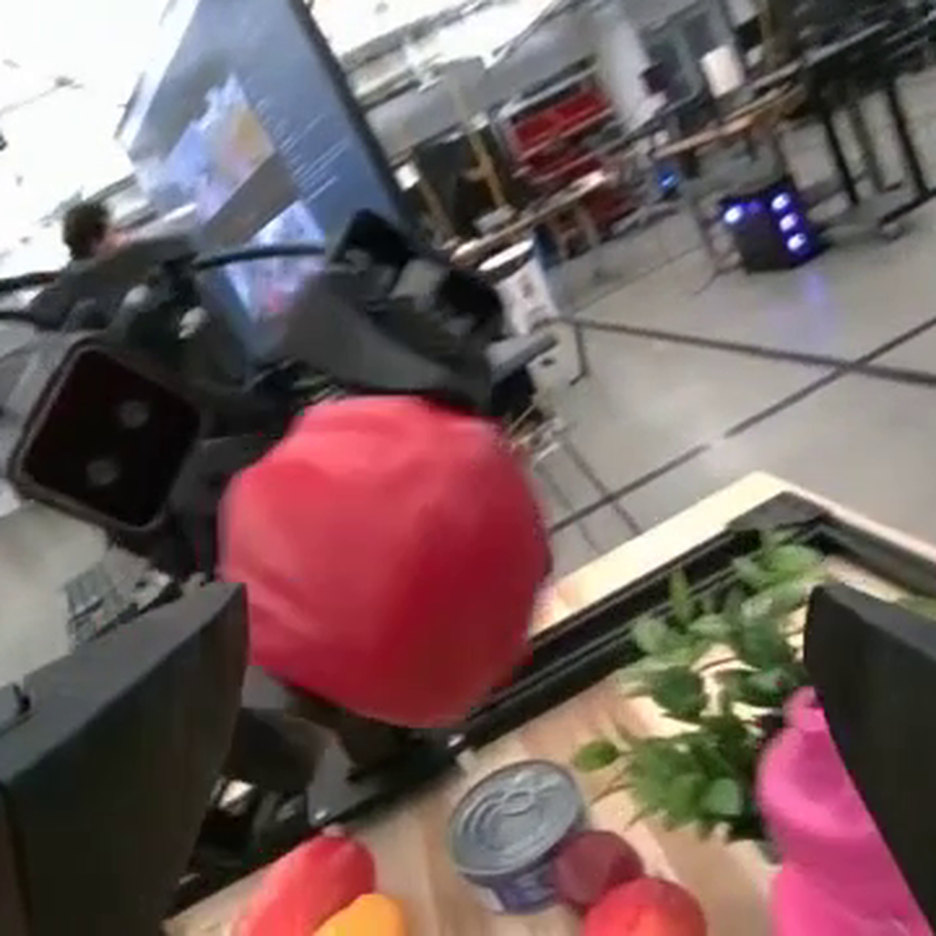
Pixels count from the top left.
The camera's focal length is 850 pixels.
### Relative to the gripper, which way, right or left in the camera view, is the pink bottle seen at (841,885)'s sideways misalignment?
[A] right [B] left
A

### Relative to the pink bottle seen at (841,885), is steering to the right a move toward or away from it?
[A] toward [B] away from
A

